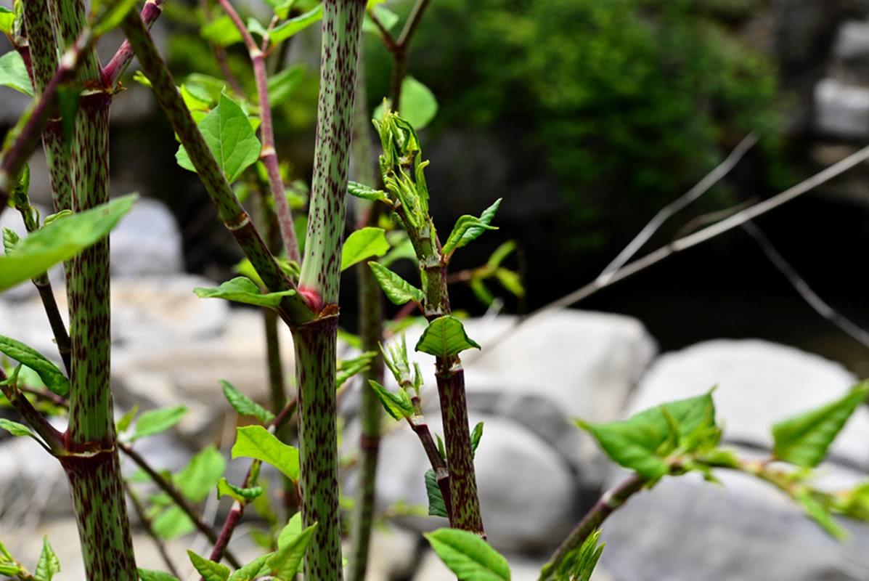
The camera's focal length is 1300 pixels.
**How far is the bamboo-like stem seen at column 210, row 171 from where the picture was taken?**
64.6cm

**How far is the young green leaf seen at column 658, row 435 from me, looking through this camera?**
60.8cm

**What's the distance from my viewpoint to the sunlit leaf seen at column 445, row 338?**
66.6cm

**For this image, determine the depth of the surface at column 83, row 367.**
70.5cm

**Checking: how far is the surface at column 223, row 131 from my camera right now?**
76.9cm

